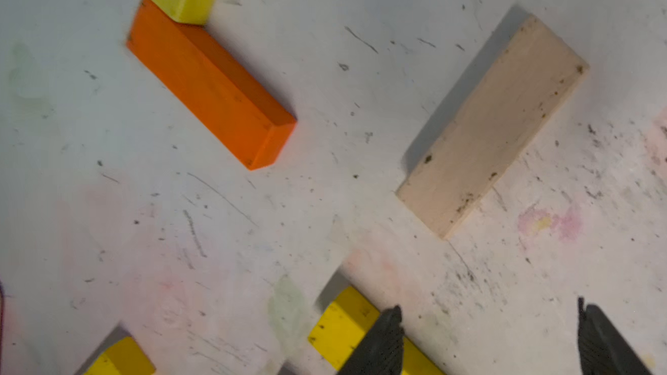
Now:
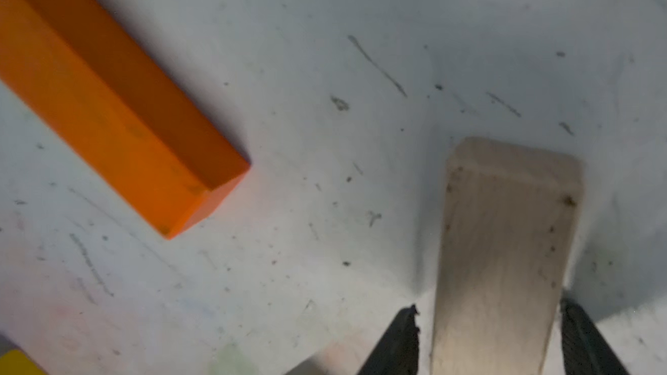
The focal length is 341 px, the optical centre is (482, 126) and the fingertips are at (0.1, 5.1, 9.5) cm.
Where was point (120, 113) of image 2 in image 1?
[231, 89]
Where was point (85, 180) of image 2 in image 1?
[198, 163]
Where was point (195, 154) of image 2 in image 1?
[267, 108]
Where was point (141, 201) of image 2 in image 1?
[238, 144]
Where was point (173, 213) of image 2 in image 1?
[254, 146]
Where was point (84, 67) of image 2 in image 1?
[216, 69]
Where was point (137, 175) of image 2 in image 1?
[237, 127]
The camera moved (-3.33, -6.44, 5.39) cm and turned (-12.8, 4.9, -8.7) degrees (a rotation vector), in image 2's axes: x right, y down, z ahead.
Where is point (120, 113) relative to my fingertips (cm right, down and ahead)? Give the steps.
In image 1: (231, 89)
Lens distortion: small
Without the rotation = (231, 89) rotated by (12.8, -4.9, 8.7) degrees = (179, -44)
Shift in y = -44 - 113 = -157 px
Pixels from centre = -44 - 126 = -170 px
Depth = (focal length * move down - pixels from centre * move ahead) / shift = (341 * (-6.44) - (-170) * 5.39) / (-157) = (-2196.04 - (-916.3)) / (-157) = -1279.74 / (-157) = 8.2 cm
Right of the camera = (x - centre x) * depth / focal length = (120 - 482) * 8.2 / 341 = -8.7 cm
Down from the camera = (y - centre y) * depth / focal length = (113 - 126) * 8.2 / 341 = -0.3 cm
Offset = (right, down, depth) - fingertips = (-8.7, -0.3, 8.2) - (0.1, 5.1, 9.5) = (-8.8, -5.4, -1.3) cm
Between the fingers? no
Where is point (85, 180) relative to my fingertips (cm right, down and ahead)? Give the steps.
In image 1: (198, 163)
Lens distortion: small
Without the rotation = (198, 163) rotated by (12.8, -4.9, 8.7) degrees = (143, 36)
Shift in y = 36 - 180 = -144 px
Pixels from centre = 36 - 126 = -90 px
Depth = (focal length * move down - pixels from centre * move ahead) / shift = (341 * (-6.44) - (-90) * 5.39) / (-144) = (-2196.04 - (-485.1)) / (-144) = -1710.94 / (-144) = 11.9 cm
Right of the camera ~ -13.9 cm
Down from the camera ~ 1.7 cm
Offset = (right, down, depth) - fingertips = (-13.9, 1.7, 11.9) - (0.1, 5.1, 9.5) = (-14.0, -3.4, 2.4) cm
Between the fingers? no
